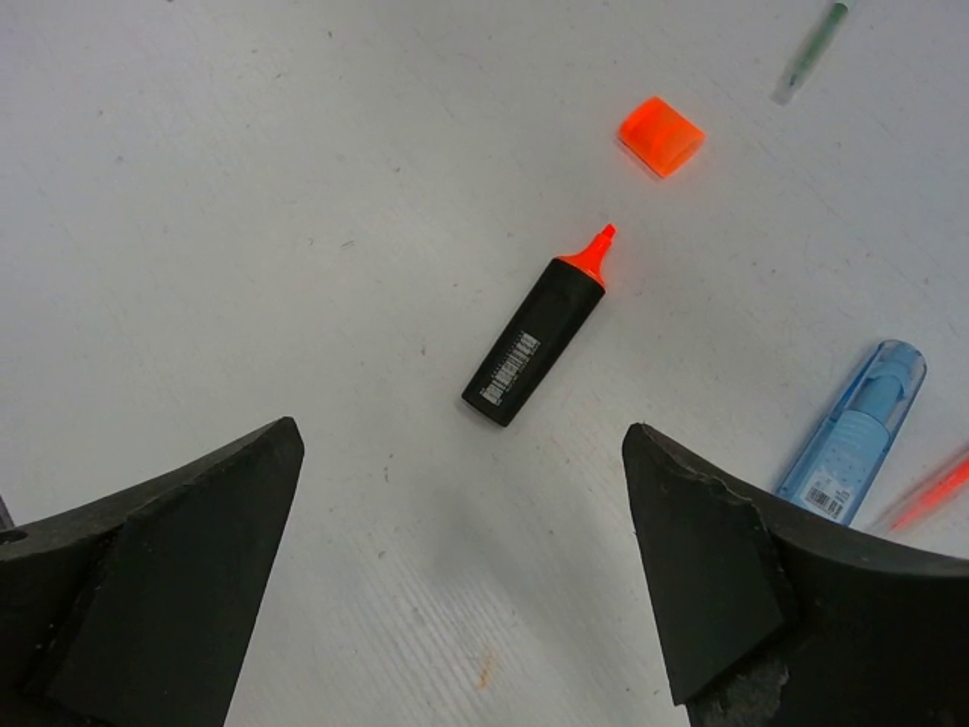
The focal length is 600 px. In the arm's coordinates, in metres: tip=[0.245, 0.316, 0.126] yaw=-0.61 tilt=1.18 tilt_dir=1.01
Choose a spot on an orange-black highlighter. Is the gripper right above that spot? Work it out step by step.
Orange-black highlighter: pixel (570, 288)
Spot straight below the gripper: (501, 483)
Gap right in the image ~ 0.032 m
Gap up in the image ~ 0.080 m
Image right, in the arm's axes = (cos(yaw), sin(yaw)) = (cos(-0.61), sin(-0.61)) = (0.820, -0.573)
Image up, in the arm's axes = (-sin(yaw), cos(yaw)) = (0.573, 0.820)
Move = gap right * image right + gap up * image up = 0.032 * (0.820, -0.573) + 0.080 * (0.573, 0.820) = (0.072, 0.047) m
New position = tip + move = (0.245, 0.316) + (0.072, 0.047) = (0.317, 0.363) m
Distance to move = sqrt(0.072**2 + 0.047**2) = 0.086 m
Lined up (within 0.02 m)? 0.086 >= 0.02, so no
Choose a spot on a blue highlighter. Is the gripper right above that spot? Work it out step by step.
Blue highlighter: pixel (828, 480)
Spot straight below the gripper: (501, 483)
Gap right in the image ~ 0.127 m
Gap up in the image ~ -0.002 m
Image right, in the arm's axes = (cos(yaw), sin(yaw)) = (cos(-0.61), sin(-0.61)) = (0.820, -0.573)
Image up, in the arm's axes = (-sin(yaw), cos(yaw)) = (0.573, 0.820)
Move = gap right * image right + gap up * image up = 0.127 * (0.820, -0.573) + (-0.002) * (0.573, 0.820) = (0.103, -0.074) m
New position = tip + move = (0.245, 0.316) + (0.103, -0.074) = (0.348, 0.242) m
Distance to move = sqrt(0.103**2 + (-0.074)**2) = 0.127 m
Lined up (within 0.02 m)? 0.127 >= 0.02, so no
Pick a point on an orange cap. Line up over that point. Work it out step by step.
Orange cap: pixel (660, 137)
Spot straight below the gripper: (501, 483)
Gap right in the image ~ 0.076 m
Gap up in the image ~ 0.153 m
Image right, in the arm's axes = (cos(yaw), sin(yaw)) = (cos(-0.61), sin(-0.61)) = (0.820, -0.573)
Image up, in the arm's axes = (-sin(yaw), cos(yaw)) = (0.573, 0.820)
Move = gap right * image right + gap up * image up = 0.076 * (0.820, -0.573) + 0.153 * (0.573, 0.820) = (0.150, 0.082) m
New position = tip + move = (0.245, 0.316) + (0.150, 0.082) = (0.395, 0.398) m
Distance to move = sqrt(0.150**2 + 0.082**2) = 0.171 m
Already lined up (within 0.02 m)? 0.171 >= 0.02, so no
